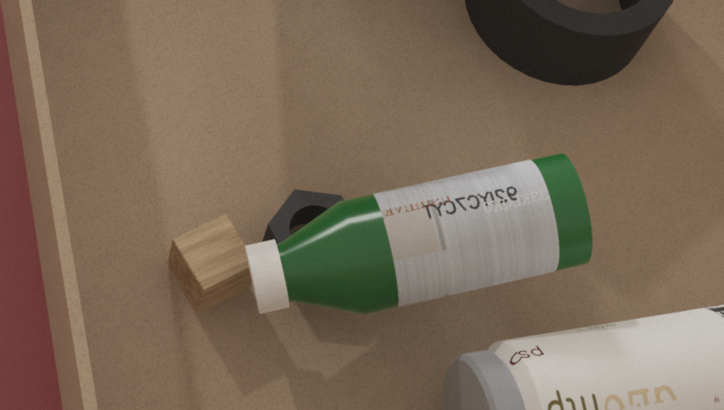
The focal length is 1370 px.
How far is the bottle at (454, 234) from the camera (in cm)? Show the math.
Physical size ≈ 14.5 cm
Opposite edges: (252, 279), (586, 205)
Size in pixels = √((586 - 252)² + (279 - 205)²) = 342 px
Depth = focal length × physical size / size in pixels = 1370 × 14.5 / 342 = 58.1 cm
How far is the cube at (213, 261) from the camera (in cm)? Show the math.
Physical size ≈ 3.5 cm
Opposite edges: (177, 280), (244, 246)
Size in pixels = √((244 - 177)² + (280 - 246)²) = 75 px
Depth = focal length × physical size / size in pixels = 1370 × 3.5 / 75 = 63.9 cm
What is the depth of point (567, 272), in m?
0.67
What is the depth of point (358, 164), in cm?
67.0
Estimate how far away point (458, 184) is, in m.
0.59
